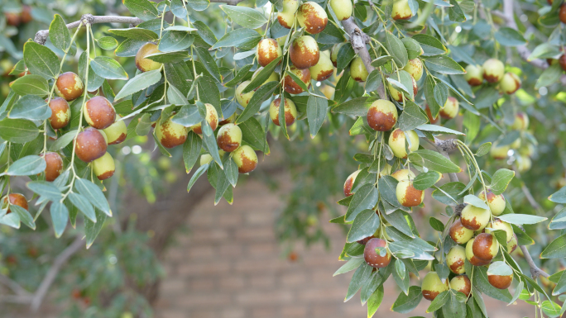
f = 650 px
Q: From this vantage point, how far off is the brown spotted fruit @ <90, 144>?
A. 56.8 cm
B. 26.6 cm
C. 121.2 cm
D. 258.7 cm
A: A.
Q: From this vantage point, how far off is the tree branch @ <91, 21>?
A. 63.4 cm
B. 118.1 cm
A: A.
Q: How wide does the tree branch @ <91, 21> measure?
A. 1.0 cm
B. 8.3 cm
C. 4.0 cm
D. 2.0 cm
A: A.
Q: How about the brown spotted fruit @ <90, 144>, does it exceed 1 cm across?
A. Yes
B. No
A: A.
